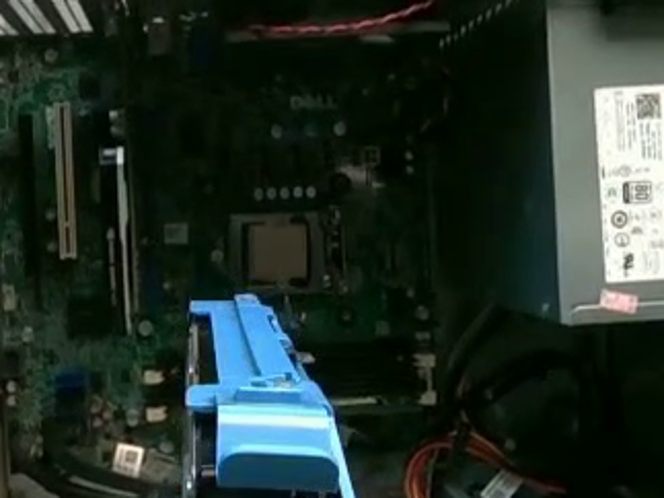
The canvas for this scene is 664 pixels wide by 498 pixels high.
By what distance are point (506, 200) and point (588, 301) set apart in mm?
65

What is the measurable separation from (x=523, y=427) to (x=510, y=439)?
18 millimetres

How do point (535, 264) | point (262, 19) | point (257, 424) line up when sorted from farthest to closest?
point (535, 264)
point (262, 19)
point (257, 424)

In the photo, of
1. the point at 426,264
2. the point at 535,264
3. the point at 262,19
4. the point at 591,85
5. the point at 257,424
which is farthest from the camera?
the point at 426,264

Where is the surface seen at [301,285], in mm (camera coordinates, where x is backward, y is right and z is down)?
(-458, -18, 20)

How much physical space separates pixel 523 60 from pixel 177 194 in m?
0.195

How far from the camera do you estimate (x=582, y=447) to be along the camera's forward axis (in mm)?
501

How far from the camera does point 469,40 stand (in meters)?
0.419

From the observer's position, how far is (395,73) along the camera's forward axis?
1.523 ft

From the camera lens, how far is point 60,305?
1.438ft

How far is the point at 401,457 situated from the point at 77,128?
26.1 cm

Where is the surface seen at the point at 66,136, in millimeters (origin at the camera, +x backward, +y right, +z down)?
(-422, -143, -60)

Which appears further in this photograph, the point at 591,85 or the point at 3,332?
the point at 3,332

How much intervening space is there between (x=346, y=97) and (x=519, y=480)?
8.83 inches

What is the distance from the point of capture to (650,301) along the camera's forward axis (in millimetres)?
348

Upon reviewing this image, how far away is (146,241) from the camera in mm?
445

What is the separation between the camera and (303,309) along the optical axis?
46.4 cm

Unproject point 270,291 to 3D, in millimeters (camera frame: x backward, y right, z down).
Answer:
(-456, -35, 23)

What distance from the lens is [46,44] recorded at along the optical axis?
0.429m

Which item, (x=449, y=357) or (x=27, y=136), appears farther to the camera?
(x=449, y=357)

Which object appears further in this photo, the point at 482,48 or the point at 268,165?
the point at 268,165

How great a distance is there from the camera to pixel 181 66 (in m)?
0.443

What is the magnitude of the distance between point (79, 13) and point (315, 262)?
184 mm
